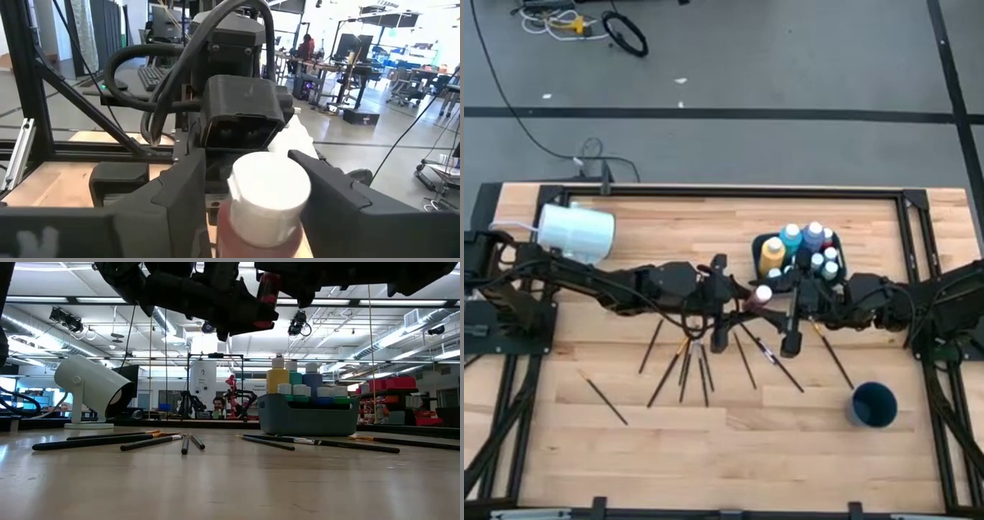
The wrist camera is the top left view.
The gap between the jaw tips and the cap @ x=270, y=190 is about 29 millimeters.
